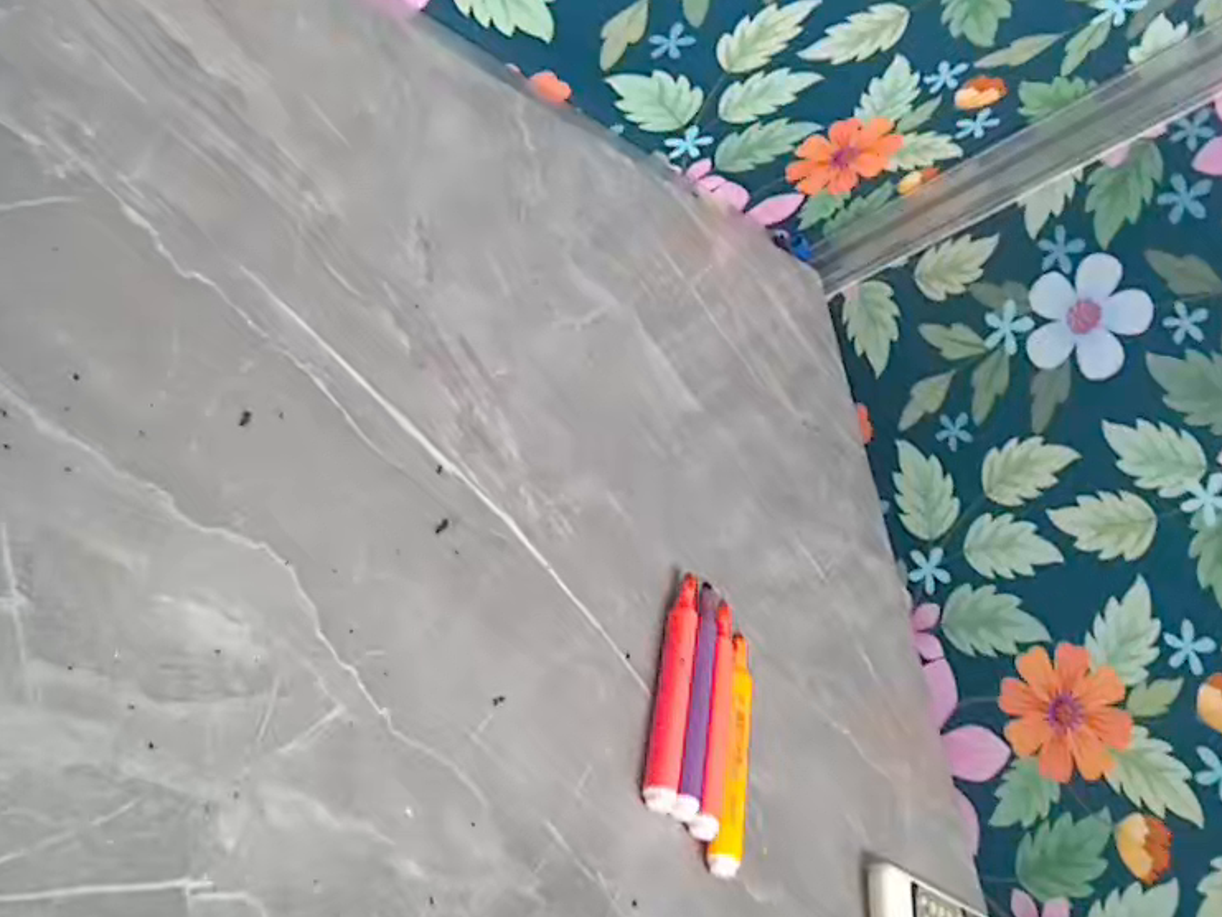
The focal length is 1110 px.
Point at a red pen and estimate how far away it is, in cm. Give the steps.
Position in the image: (676, 630)
Edges: (658, 809), (684, 577)
Span in the image = √((684 - 658)² + (809 - 577)²) = 233 px
Physical span ≈ 11.5 cm
Depth = focal length × physical span / span in the image = 1110 × 11.5 / 233 = 54.8 cm
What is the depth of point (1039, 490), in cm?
82.6
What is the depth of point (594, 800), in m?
0.480
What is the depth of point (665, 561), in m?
0.588
